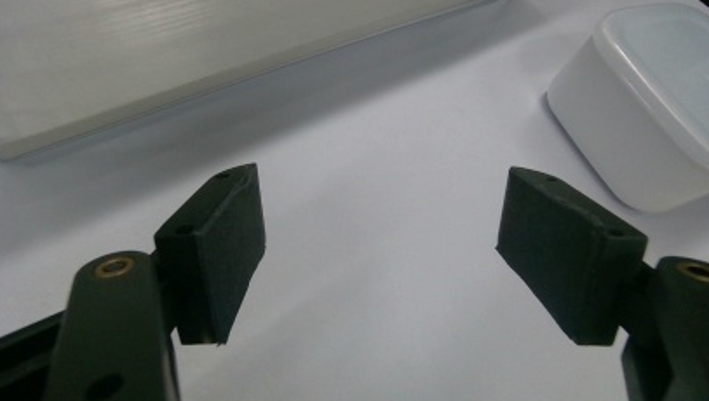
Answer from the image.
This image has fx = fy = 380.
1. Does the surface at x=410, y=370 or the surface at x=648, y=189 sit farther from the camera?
surface at x=648, y=189
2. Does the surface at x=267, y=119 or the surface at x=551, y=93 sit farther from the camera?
surface at x=551, y=93
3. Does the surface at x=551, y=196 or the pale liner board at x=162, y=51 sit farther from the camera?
pale liner board at x=162, y=51
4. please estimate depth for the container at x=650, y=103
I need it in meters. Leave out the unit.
0.217
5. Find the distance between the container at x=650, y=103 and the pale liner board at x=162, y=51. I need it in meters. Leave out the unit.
0.281
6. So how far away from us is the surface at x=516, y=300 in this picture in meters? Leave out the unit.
0.200
